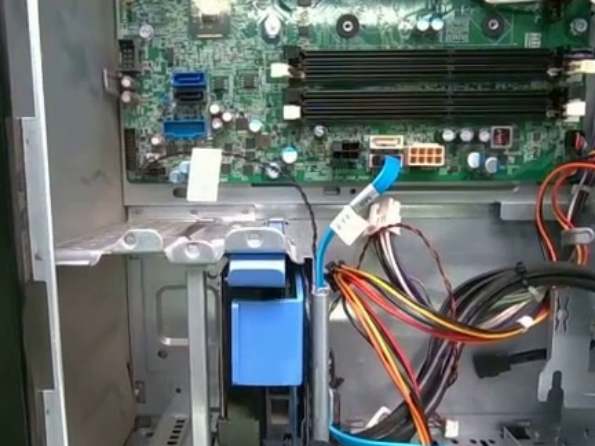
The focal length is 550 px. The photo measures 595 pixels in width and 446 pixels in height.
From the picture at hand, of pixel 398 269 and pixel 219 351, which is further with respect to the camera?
pixel 398 269

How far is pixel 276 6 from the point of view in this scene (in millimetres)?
287

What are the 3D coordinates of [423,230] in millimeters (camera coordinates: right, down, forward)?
(70, 5, 310)

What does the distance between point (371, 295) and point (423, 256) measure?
7.5cm

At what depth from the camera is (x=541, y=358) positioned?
1.032 ft

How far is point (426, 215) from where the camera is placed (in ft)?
1.015

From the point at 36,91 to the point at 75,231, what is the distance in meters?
0.104

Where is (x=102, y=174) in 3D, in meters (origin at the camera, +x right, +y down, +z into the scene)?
(-0.097, -0.024, 0.268)

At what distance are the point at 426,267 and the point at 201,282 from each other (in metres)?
0.183

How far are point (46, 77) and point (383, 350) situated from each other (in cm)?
18.2

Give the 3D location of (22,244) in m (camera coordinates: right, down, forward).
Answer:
(-0.075, 0.006, 0.143)

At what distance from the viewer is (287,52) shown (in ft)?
0.883

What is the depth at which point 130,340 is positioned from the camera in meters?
0.309

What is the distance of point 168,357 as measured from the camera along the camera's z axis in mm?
316

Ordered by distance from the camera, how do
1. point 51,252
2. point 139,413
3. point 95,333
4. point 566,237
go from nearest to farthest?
1. point 51,252
2. point 95,333
3. point 566,237
4. point 139,413

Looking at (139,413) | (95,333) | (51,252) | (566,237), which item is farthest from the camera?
(139,413)

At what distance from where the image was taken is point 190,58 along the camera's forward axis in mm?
288

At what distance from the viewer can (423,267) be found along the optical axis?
31.3 centimetres

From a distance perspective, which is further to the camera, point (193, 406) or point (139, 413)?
point (139, 413)

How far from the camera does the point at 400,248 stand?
12.20 inches

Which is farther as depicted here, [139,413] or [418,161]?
[139,413]

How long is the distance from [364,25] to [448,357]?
0.173 metres

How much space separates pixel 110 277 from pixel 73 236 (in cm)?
5.1
